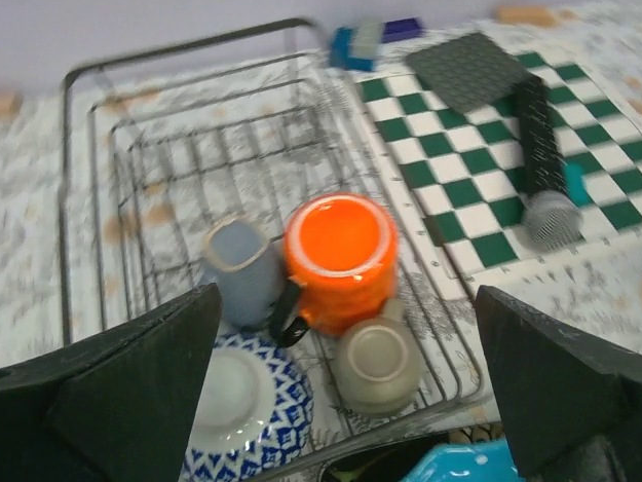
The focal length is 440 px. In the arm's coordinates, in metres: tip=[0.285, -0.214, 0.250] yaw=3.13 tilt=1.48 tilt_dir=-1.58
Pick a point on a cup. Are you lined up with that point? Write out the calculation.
Cup: at (243, 268)
Spot straight below the gripper: (347, 437)
Error right in the picture ≈ -0.071 m
Error up in the picture ≈ 0.087 m
Picture right, in the arm's axes = (cos(yaw), sin(yaw)) = (cos(3.13), sin(3.13)) = (-1.000, 0.012)
Picture up, in the arm's axes = (-sin(yaw), cos(yaw)) = (-0.012, -1.000)
Move = error right · picture right + error up · picture up = -0.071 · (-1.000, 0.012) + 0.087 · (-0.012, -1.000) = (0.070, -0.088) m
Target = tip + move = (0.285, -0.214) + (0.070, -0.088) = (0.355, -0.302) m
Length of the move = √(0.070² + (-0.088)²) = 0.112 m
Lined up (within 0.02 m)? 0.112 ≥ 0.02, so no
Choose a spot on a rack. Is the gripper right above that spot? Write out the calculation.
Rack: at (195, 147)
Spot straight below the gripper: (347, 437)
Error right in the picture ≈ -0.181 m
Error up in the picture ≈ 0.313 m
Picture right, in the arm's axes = (cos(yaw), sin(yaw)) = (cos(3.13), sin(3.13)) = (-1.000, 0.012)
Picture up, in the arm's axes = (-sin(yaw), cos(yaw)) = (-0.012, -1.000)
Move = error right · picture right + error up · picture up = -0.181 · (-1.000, 0.012) + 0.313 · (-0.012, -1.000) = (0.177, -0.315) m
Target = tip + move = (0.285, -0.214) + (0.177, -0.315) = (0.462, -0.529) m
Length of the move = √(0.177² + (-0.315)²) = 0.361 m
Lined up (within 0.02 m)? 0.361 ≥ 0.02, so no
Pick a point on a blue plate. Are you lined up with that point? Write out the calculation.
Blue plate: at (480, 461)
Spot straight below the gripper: (347, 437)
Error right in the picture ≈ 0.083 m
Error up in the picture ≈ -0.027 m
Picture right, in the arm's axes = (cos(yaw), sin(yaw)) = (cos(3.13), sin(3.13)) = (-1.000, 0.012)
Picture up, in the arm's axes = (-sin(yaw), cos(yaw)) = (-0.012, -1.000)
Move = error right · picture right + error up · picture up = 0.083 · (-1.000, 0.012) + (-0.027) · (-0.012, -1.000) = (-0.083, 0.028) m
Target = tip + move = (0.285, -0.214) + (-0.083, 0.028) = (0.202, -0.186) m
Length of the move = √((-0.083)² + 0.028²) = 0.088 m
Lined up (within 0.02 m)? 0.088 ≥ 0.02, so no
